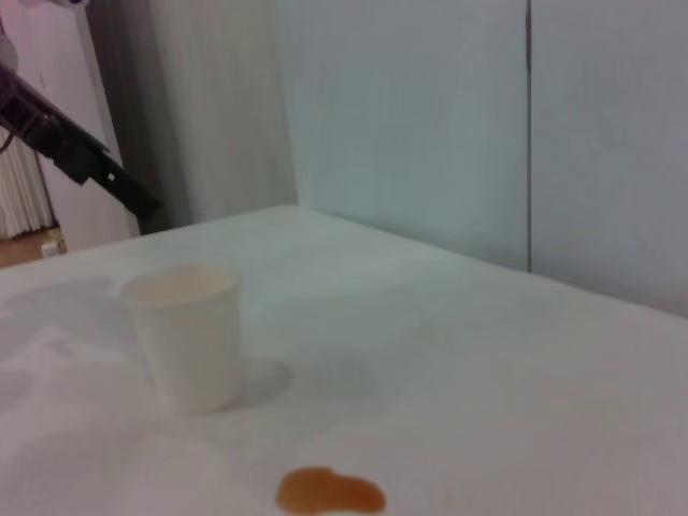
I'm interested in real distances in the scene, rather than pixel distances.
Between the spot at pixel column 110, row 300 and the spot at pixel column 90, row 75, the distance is 110.0 cm.
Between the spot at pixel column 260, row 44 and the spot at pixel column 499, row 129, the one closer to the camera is the spot at pixel column 499, row 129.
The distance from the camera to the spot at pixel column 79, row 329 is 56.6 cm.
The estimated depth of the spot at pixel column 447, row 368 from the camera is 43.8 cm.
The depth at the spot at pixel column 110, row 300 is 62.8 cm.
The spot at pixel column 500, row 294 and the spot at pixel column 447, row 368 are 13.1 cm apart.
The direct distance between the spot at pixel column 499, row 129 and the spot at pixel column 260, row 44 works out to 71.5 cm.
